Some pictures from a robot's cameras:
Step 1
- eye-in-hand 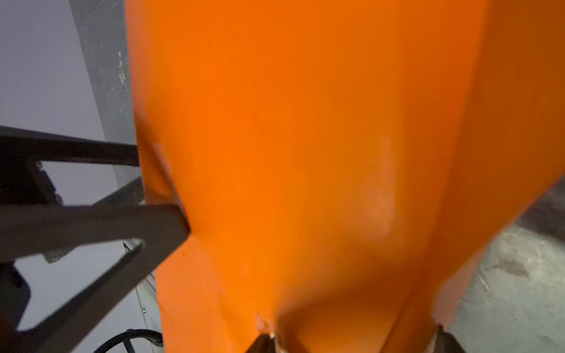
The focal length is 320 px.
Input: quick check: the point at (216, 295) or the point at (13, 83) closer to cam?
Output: The point at (216, 295), I think.
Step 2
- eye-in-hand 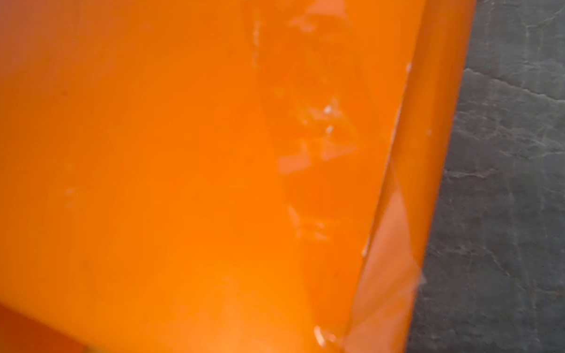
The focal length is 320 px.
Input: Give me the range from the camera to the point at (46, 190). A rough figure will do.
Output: 8 cm, roughly.
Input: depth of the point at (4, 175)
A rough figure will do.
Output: Looks like 9 cm.
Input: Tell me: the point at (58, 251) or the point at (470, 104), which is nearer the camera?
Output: Closer: the point at (58, 251)
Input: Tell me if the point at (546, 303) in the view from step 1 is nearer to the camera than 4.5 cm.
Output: Nope
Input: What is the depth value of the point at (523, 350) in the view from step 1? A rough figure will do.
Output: 11 cm, roughly.
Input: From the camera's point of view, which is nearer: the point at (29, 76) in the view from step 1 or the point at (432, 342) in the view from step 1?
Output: the point at (432, 342) in the view from step 1
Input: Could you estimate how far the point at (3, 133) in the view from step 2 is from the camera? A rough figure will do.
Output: The camera is 9 cm from the point at (3, 133) in the view from step 2.
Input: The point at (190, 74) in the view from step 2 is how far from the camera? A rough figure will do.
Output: 7 cm or so.
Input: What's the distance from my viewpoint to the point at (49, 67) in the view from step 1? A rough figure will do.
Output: Roughly 52 cm.
